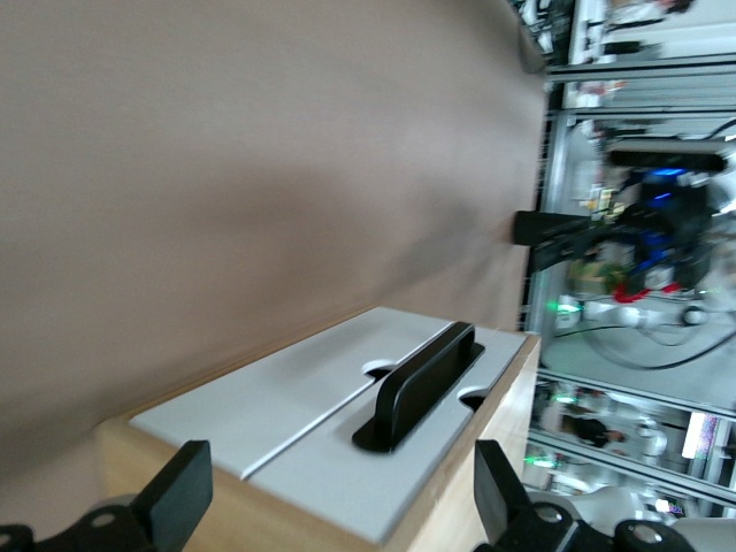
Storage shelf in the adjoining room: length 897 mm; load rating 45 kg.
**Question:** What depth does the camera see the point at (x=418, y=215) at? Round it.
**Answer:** Looks like 66 centimeters.

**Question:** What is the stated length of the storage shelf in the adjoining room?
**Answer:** The stated length of the storage shelf is 897 mm.

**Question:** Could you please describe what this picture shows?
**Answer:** The picture shows a wooden box with a pale lid and a dark handle between two black gripper fingers, with robotic equipment and metal framing in the background.

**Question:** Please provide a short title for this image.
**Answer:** Robot Gripper Approaching a Lidded Wooden Box

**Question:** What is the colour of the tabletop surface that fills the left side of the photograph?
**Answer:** The surface is a brownish beige.

